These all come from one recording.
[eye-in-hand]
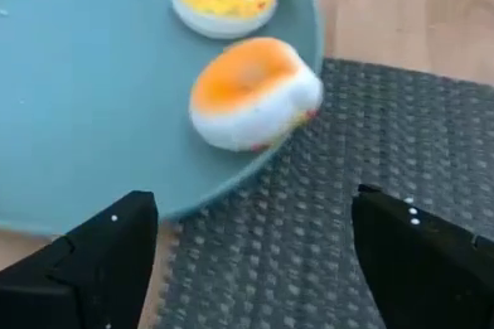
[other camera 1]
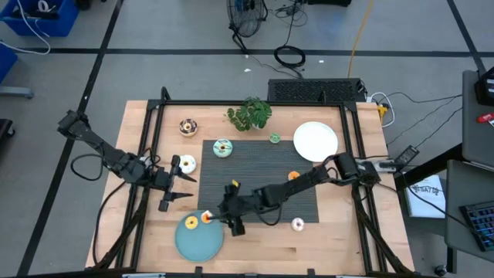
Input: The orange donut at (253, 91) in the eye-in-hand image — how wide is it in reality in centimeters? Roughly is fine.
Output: around 5 cm
